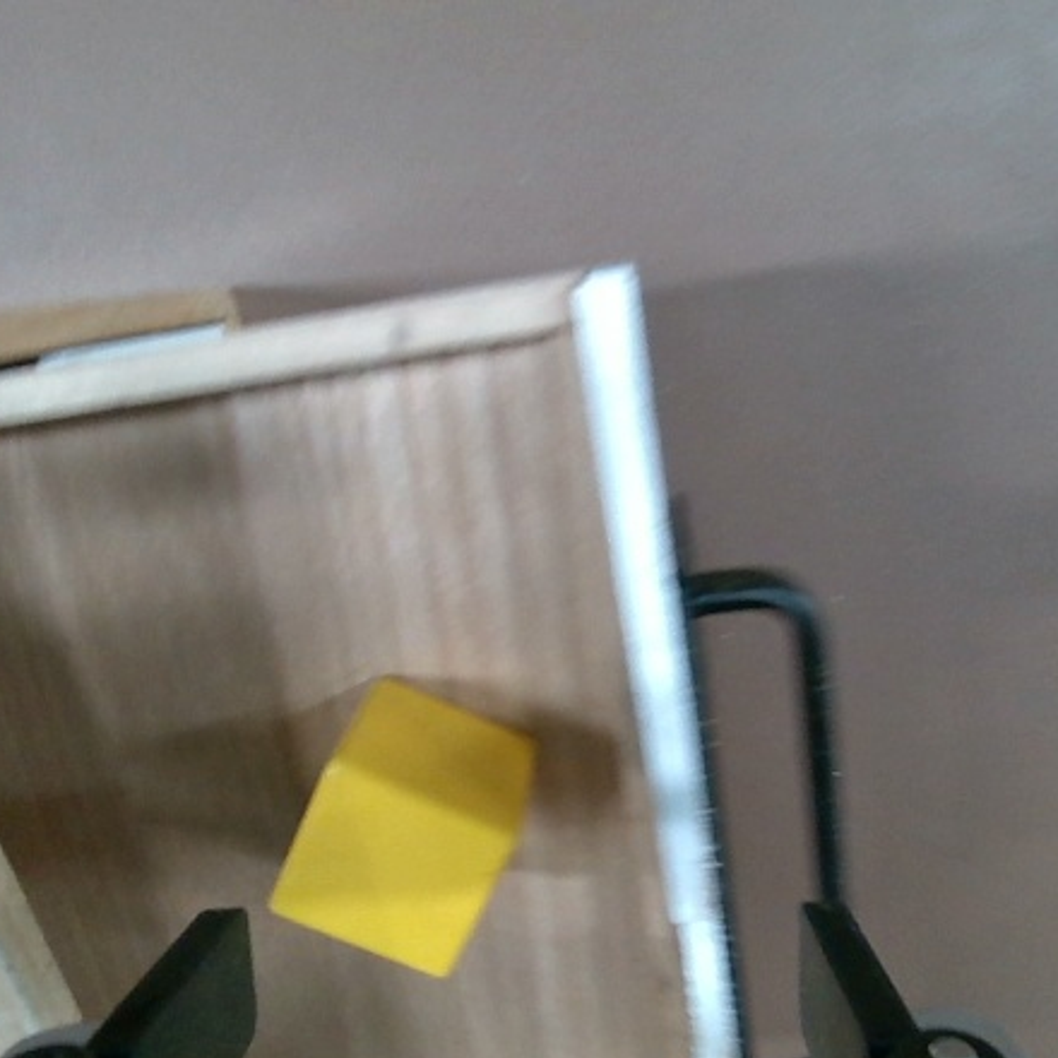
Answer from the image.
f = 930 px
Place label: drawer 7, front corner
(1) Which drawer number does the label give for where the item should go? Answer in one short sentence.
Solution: The label says drawer 7.
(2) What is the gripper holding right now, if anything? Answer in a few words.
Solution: Nothing, it's empty
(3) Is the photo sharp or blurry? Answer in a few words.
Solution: Somewhat blurry
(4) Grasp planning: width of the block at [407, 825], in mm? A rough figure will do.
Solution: 43 millimetres
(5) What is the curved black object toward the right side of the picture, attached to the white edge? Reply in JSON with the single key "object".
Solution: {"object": "handle"}
